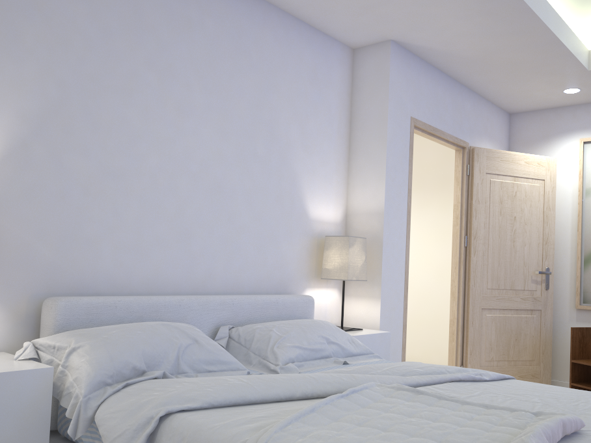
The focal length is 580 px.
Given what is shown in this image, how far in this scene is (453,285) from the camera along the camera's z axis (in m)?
4.61

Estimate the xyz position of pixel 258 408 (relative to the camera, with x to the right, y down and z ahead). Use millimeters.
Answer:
(-120, 602, 1832)

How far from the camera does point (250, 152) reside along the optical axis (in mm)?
3250

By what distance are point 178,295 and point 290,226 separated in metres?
0.98

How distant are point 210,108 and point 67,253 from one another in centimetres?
108

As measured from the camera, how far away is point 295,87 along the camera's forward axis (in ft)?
11.6

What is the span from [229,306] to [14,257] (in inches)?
40.2

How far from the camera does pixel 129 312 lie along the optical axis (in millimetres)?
2452

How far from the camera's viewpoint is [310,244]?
3631 millimetres

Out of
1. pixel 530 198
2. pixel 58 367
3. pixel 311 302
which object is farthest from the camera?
pixel 530 198

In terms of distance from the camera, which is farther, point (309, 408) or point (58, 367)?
point (58, 367)

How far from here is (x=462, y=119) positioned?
4.63 m

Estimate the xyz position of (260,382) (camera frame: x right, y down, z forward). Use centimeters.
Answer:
(-12, 56, 199)

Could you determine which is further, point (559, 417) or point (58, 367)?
point (58, 367)

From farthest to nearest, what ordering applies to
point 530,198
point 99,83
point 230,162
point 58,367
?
1. point 530,198
2. point 230,162
3. point 99,83
4. point 58,367

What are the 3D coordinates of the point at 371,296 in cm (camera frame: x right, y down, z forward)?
(50, 49, 373)

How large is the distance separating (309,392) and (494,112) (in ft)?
12.7

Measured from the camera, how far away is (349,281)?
3.86 metres

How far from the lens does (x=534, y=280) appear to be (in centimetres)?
479

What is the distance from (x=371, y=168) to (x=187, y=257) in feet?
4.92

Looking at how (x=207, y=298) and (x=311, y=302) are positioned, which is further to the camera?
(x=311, y=302)

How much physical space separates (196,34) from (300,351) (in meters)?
1.68

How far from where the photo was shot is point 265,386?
197 cm
